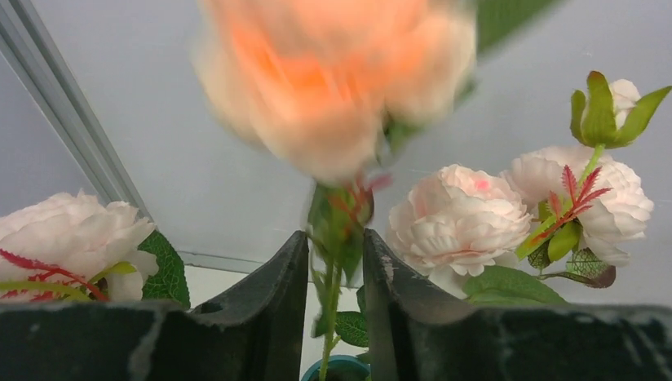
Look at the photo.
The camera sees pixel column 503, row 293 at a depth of 16.0 cm.
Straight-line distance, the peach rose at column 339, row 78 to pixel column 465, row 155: 30.9 cm.
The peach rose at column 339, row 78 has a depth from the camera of 10.4 cm.
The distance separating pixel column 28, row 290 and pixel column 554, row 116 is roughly 39.4 cm.
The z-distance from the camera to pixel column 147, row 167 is 45.1 cm.
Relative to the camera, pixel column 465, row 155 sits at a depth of 38.0 cm.
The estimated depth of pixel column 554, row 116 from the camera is 33.5 cm.
